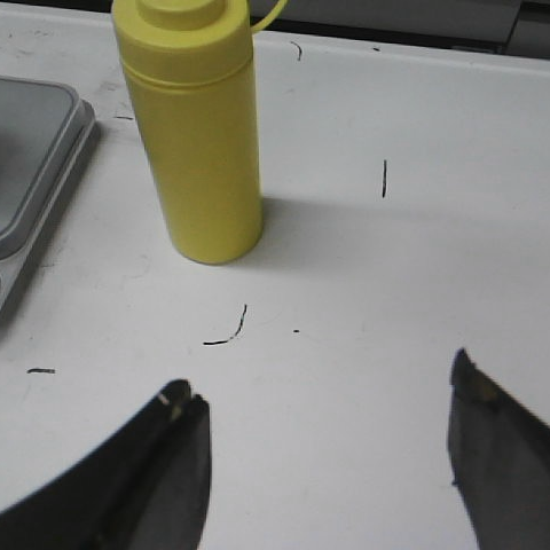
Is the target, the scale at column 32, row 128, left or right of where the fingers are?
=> Left
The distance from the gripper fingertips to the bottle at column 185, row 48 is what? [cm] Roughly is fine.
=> 19 cm
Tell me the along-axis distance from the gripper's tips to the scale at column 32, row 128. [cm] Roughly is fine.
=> 29 cm
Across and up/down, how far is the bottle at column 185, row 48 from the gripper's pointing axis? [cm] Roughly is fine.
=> Left by 6 cm / up by 7 cm
